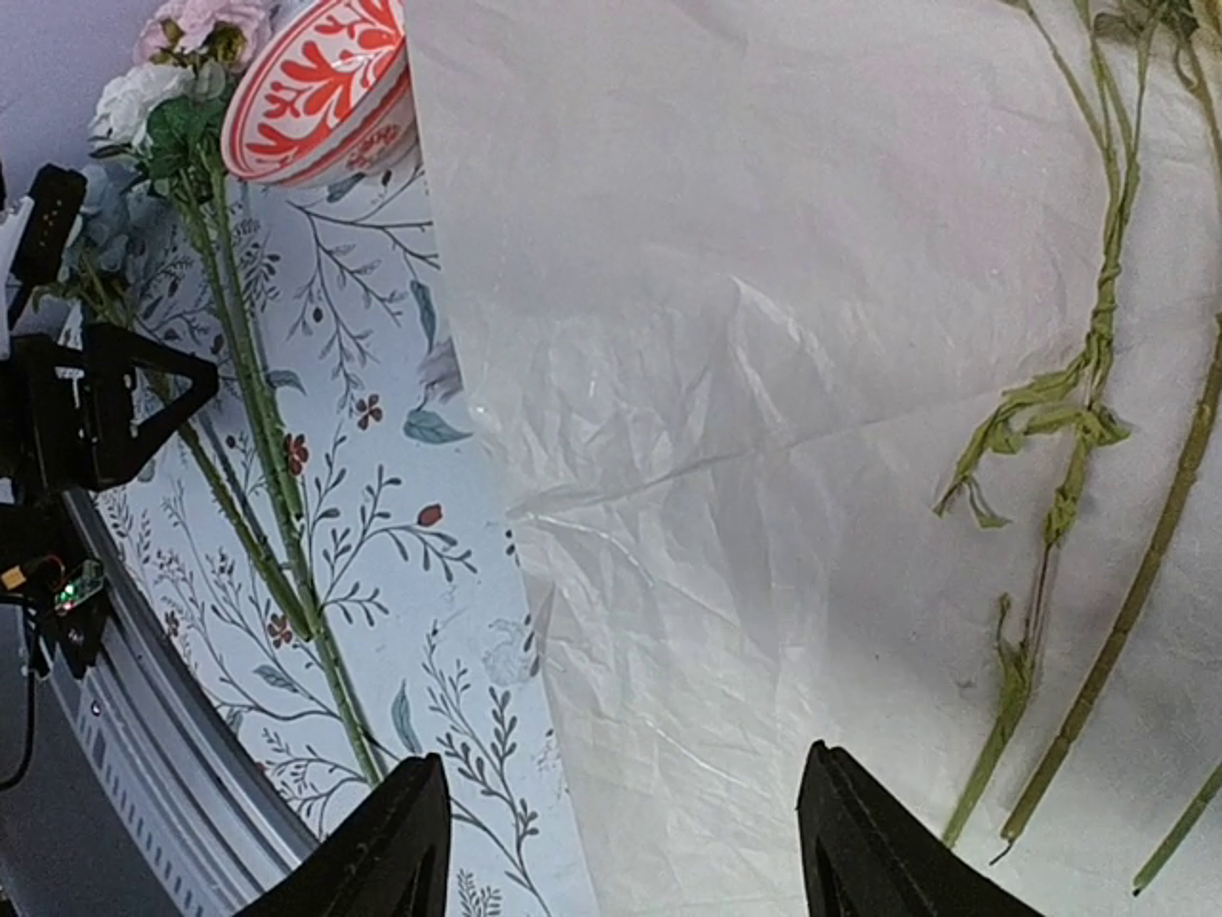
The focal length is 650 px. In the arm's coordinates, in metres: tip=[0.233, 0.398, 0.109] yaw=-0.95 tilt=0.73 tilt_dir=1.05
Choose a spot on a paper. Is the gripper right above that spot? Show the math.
Paper: pixel (760, 243)
Spot straight below the gripper: (736, 695)
Error right in the picture ≈ 0.018 m
Error up in the picture ≈ 0.136 m
Picture right, in the arm's axes = (cos(yaw), sin(yaw)) = (cos(-0.95), sin(-0.95)) = (0.582, -0.813)
Picture up, in the arm's axes = (-sin(yaw), cos(yaw)) = (0.813, 0.582)
Move = error right × picture right + error up × picture up = 0.018 × (0.582, -0.813) + 0.136 × (0.813, 0.582) = (0.121, 0.065) m
Goal = tip + move = (0.233, 0.398) + (0.121, 0.065) = (0.354, 0.463) m
Length of the move = √(0.121² + 0.065²) = 0.137 m
Lined up (within 0.02 m)? 0.137 ≥ 0.02, so no
